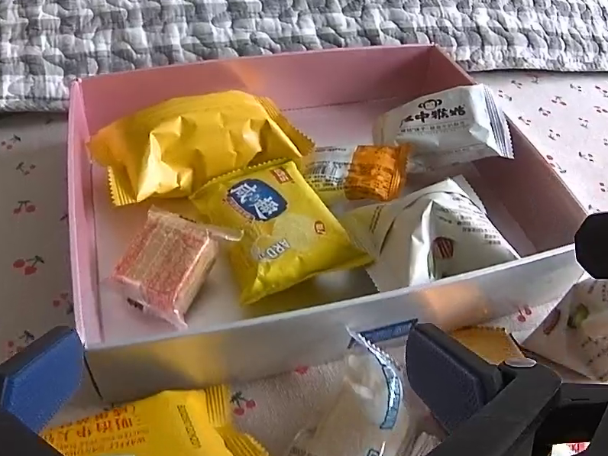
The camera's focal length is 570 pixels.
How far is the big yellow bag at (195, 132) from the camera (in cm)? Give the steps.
Actual size ≈ 4.9 cm
Edges: (185, 96), (210, 180)
Size in the image = √((210 − 185)² + (180 − 96)²) = 88 px
Depth = focal length × actual size ÷ size in the image = 570 × 4.9 ÷ 88 = 31.7 cm
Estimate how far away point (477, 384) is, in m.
0.097
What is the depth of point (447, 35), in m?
0.422
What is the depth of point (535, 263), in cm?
23.9
